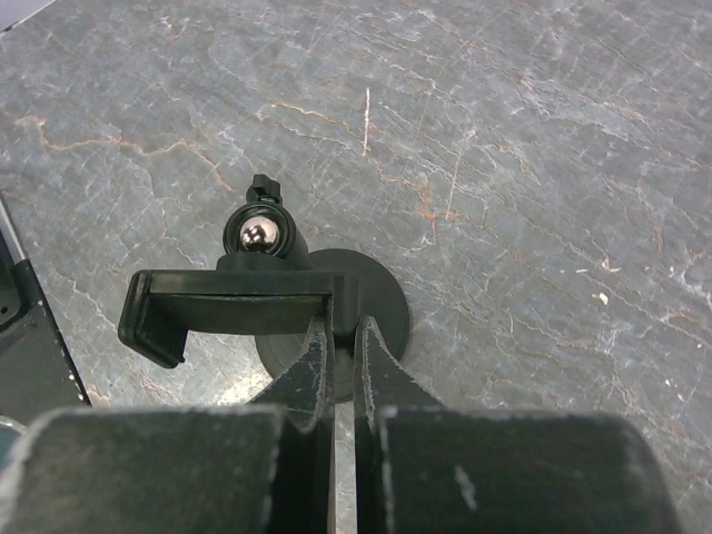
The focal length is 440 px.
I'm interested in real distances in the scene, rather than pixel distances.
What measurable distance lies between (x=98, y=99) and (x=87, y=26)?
0.107 metres

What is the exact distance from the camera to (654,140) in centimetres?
32.8

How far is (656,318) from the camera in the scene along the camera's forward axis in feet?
0.950

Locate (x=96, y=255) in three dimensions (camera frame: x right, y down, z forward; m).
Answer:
(-0.223, -0.011, 0.374)

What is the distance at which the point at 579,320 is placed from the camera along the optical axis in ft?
0.973

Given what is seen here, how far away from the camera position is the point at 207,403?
1.045 ft

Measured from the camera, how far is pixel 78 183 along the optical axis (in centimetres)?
40.2

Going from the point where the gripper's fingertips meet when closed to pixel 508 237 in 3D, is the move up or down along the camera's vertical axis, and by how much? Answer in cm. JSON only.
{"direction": "up", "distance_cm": 4.3}

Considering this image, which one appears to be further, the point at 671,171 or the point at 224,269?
the point at 671,171

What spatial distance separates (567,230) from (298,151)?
224 mm

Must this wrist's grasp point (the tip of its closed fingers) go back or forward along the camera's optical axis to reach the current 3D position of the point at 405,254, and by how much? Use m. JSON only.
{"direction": "forward", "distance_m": 0.182}

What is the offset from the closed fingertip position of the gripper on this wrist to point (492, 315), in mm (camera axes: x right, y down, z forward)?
(99, 13, 158)

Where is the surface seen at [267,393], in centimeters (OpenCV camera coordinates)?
(-1.7, 2.5, 8.6)

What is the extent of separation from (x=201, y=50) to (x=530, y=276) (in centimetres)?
37.5

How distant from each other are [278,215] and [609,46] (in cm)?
35.4

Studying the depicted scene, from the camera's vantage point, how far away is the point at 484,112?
0.358 meters

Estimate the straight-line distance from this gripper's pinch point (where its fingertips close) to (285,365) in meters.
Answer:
0.172

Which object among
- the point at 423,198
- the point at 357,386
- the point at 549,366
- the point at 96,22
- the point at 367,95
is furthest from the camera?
the point at 96,22

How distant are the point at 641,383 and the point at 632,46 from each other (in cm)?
27.4

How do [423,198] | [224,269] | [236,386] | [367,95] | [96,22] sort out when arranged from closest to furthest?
[224,269] < [236,386] < [423,198] < [367,95] < [96,22]

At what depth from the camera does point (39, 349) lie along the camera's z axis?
1.154 ft

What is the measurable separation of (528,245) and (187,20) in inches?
15.98

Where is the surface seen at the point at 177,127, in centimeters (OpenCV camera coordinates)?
(-16.5, -13.1, 40.4)

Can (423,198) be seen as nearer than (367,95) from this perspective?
Yes

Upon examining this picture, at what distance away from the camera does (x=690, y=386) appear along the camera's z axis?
0.274 m

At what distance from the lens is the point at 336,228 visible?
34.6 centimetres
